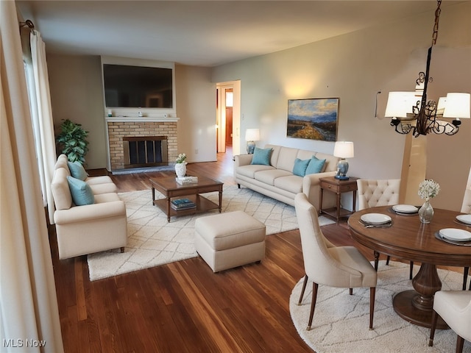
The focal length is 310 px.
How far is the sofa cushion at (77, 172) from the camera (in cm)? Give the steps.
Edge pixels: (72, 161), (82, 180)
Real span: about 31.1 cm
Span in pixels = sqrt((82 - 72)^2 + (180 - 161)^2) = 21 px
Distance = focal length * real span / span in pixels = 310 * 31.1 / 21 = 459.1 cm
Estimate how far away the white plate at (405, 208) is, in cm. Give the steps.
Edge pixels: (391, 208), (418, 210)
Real span: about 24.1 cm
Span in pixels = sqrt((418 - 391)^2 + (210 - 208)^2) = 27 px
Distance = focal length * real span / span in pixels = 310 * 24.1 / 27 = 276.7 cm
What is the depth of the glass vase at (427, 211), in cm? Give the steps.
Edge pixels: (426, 200), (426, 224)
Real span: about 19.0 cm
Span in pixels = 224 - 200 = 24 px
Distance = focal length * real span / span in pixels = 310 * 19.0 / 24 = 245.4 cm
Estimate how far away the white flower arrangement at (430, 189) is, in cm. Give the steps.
Edge pixels: (418, 189), (440, 189)
Real span: about 16.9 cm
Span in pixels = 440 - 418 = 22 px
Distance = focal length * real span / span in pixels = 310 * 16.9 / 22 = 238.1 cm
